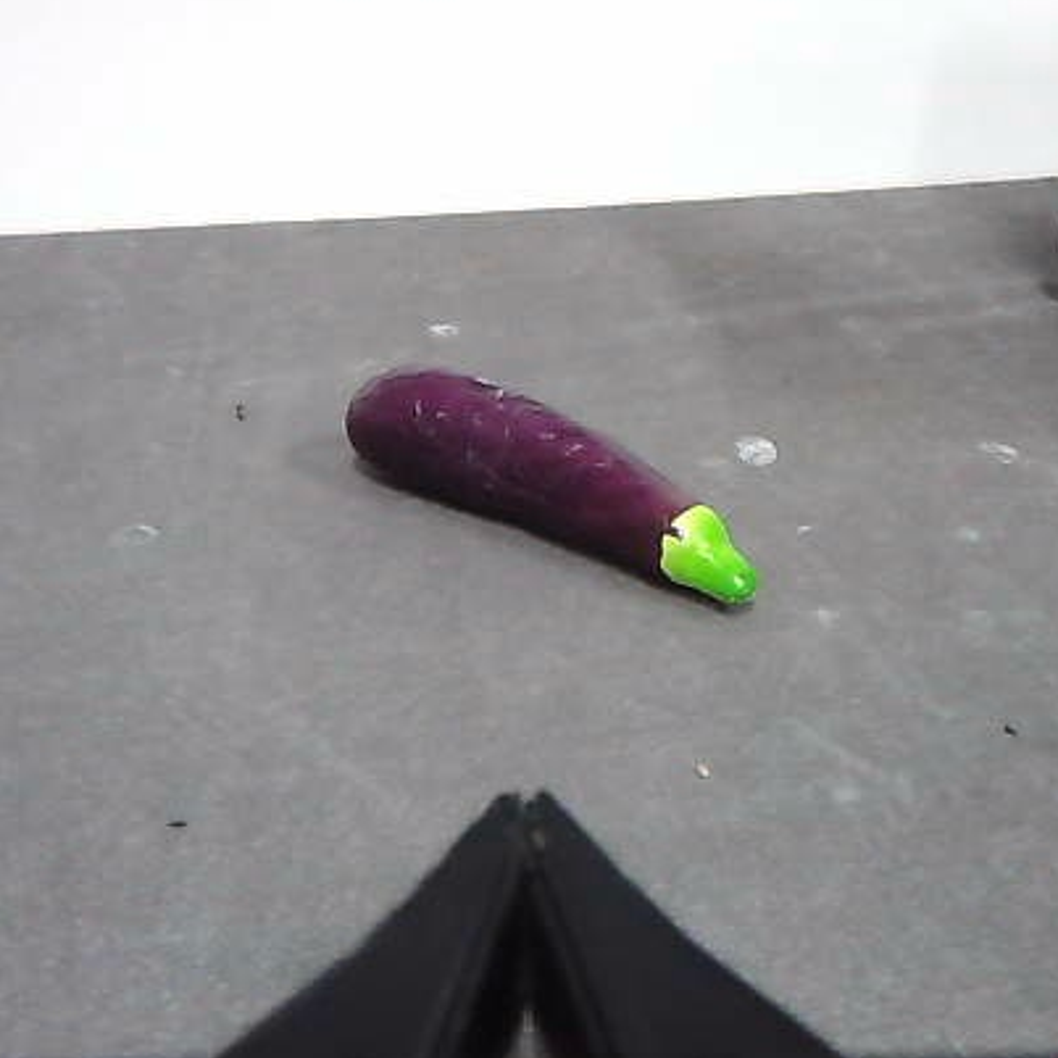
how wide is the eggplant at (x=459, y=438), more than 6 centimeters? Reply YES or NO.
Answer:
NO
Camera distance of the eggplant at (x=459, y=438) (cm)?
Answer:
40.2 centimeters
